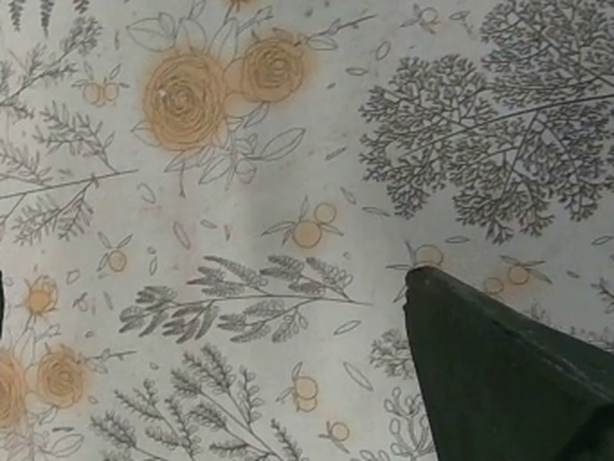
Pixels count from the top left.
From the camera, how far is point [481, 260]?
Roughly 25.8 centimeters.
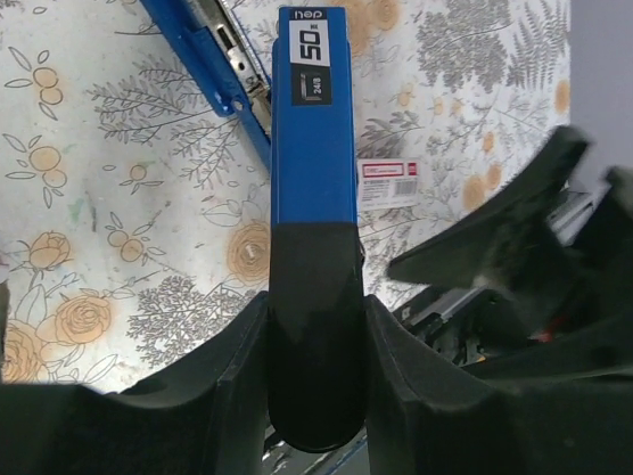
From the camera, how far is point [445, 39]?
Roughly 38.4 centimeters.
